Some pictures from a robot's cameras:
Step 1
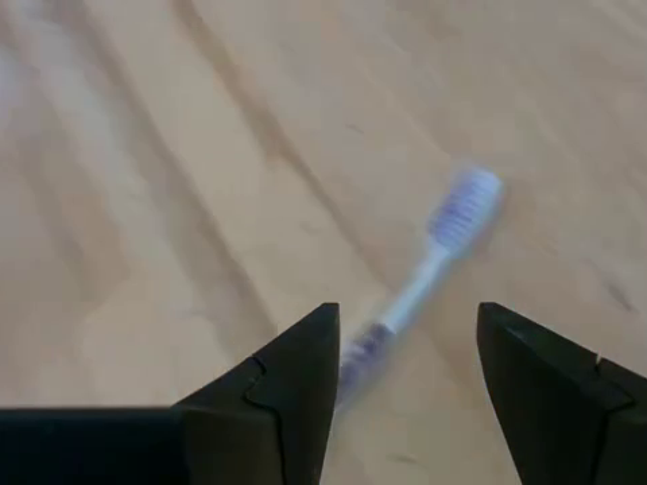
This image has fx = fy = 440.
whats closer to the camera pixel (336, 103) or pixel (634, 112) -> pixel (634, 112)
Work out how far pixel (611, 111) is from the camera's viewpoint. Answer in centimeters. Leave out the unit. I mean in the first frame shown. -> 14.8
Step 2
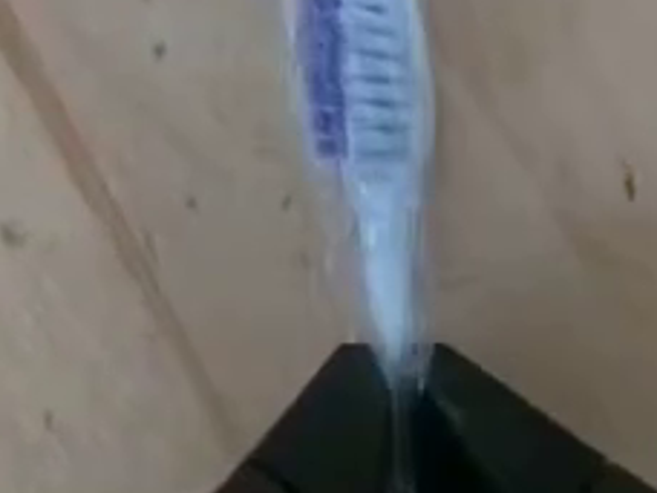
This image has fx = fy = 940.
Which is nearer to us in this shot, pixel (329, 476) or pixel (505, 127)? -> pixel (329, 476)
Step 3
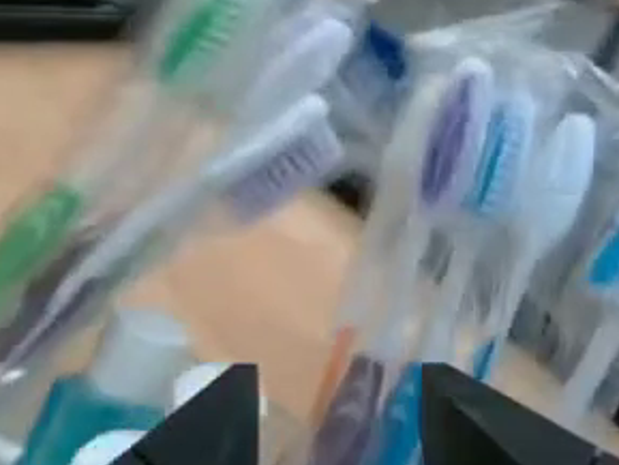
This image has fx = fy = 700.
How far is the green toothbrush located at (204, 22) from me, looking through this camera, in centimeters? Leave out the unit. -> 16.7
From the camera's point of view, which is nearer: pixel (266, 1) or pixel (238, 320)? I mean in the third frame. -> pixel (266, 1)
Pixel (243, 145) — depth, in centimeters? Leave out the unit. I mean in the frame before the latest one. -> 11.7
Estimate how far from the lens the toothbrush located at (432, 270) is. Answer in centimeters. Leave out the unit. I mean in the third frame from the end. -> 16.2
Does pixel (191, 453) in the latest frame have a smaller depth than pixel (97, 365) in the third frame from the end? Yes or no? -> yes
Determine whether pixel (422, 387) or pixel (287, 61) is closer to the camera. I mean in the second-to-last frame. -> pixel (422, 387)
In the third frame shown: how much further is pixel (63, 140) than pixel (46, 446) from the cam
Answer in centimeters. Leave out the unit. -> 26.4
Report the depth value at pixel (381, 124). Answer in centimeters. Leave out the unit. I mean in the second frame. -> 11.2
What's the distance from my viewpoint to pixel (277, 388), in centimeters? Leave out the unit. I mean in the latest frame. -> 30.4
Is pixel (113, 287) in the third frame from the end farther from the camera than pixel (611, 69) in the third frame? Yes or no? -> no
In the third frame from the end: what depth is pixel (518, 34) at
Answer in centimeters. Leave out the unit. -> 16.4
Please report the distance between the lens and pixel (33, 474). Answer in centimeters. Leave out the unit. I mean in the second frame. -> 11.8
